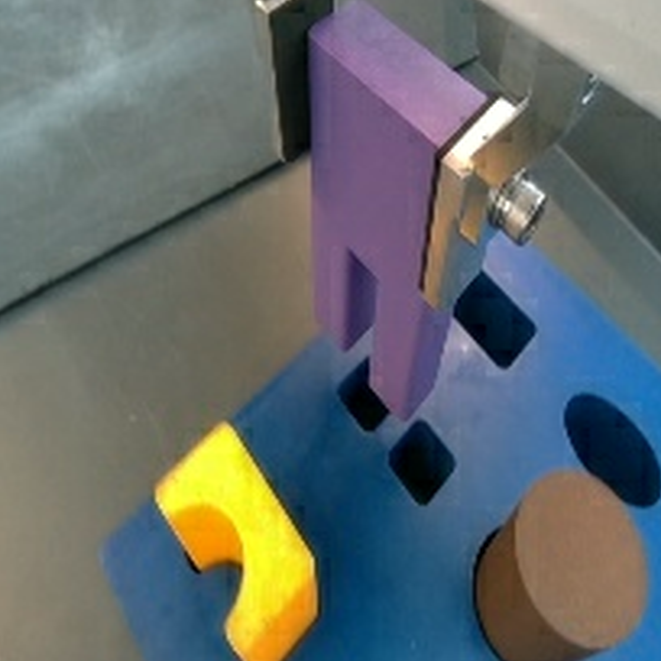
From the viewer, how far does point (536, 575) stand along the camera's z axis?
0.152 meters

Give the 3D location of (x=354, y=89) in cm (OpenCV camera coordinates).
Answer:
(0.6, -4.6, 12.7)

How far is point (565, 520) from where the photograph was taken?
0.158 m

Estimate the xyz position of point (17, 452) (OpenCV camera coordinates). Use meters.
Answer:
(-0.166, 0.048, 0.275)

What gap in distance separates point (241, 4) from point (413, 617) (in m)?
0.300

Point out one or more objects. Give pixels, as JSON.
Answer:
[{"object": "yellow block", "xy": [234, 542]}]

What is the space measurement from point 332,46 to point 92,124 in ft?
0.779

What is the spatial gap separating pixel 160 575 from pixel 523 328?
18.8 centimetres

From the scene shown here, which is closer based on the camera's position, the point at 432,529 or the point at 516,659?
the point at 516,659

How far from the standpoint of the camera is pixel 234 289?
0.317 meters

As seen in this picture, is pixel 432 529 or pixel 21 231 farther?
pixel 21 231

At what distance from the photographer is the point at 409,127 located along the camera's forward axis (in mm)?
117

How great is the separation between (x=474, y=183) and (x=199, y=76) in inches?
10.75

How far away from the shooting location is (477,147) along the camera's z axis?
4.32 inches

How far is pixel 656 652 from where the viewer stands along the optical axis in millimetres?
188

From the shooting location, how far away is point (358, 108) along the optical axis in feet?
0.425

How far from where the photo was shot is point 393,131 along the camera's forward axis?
123 mm

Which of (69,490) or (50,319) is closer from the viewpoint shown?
(69,490)
